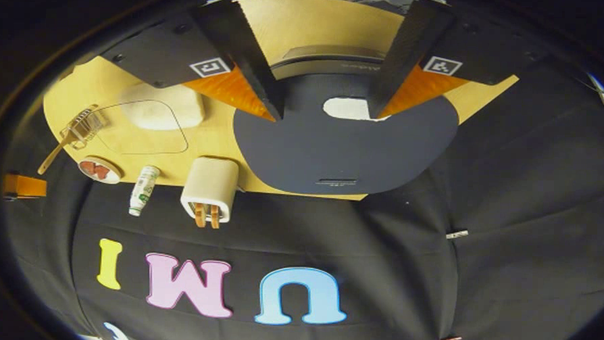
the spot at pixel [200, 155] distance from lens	579 mm
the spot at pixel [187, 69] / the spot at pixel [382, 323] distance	1010 mm
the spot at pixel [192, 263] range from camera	665 mm
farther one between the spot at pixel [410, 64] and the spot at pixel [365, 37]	the spot at pixel [365, 37]
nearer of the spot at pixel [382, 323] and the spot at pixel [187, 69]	the spot at pixel [187, 69]
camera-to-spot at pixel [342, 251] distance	785 mm
